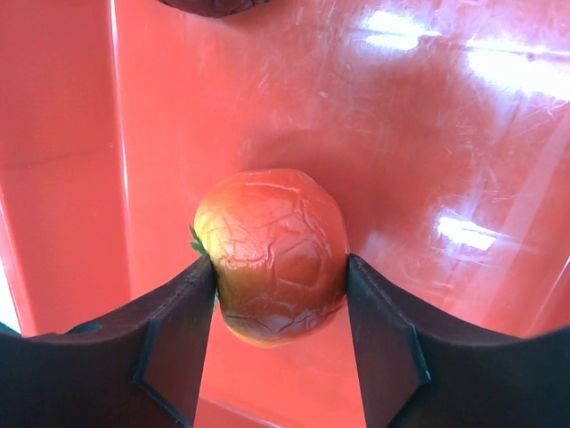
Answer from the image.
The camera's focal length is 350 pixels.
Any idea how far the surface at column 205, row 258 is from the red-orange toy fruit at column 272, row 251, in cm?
They're about 2.6cm apart.
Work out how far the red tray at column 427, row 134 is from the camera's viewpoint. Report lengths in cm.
Approximately 15.8cm.
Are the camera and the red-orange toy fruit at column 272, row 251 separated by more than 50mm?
yes
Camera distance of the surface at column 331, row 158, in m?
About 0.179m.
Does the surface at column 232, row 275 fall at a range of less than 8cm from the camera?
no
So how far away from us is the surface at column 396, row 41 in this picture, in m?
Roughly 0.149m from the viewpoint.
